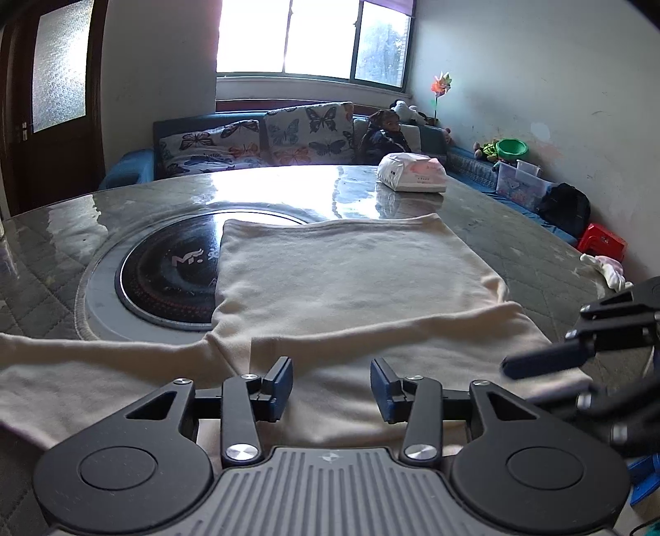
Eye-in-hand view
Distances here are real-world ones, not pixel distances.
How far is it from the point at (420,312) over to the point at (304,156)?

176 centimeters.

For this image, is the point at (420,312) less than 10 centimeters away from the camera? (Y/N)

N.

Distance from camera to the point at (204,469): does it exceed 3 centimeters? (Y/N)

Y.

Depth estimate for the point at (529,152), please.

179 centimeters.

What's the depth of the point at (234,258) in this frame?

29 centimeters.

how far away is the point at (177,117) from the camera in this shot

150 centimeters.

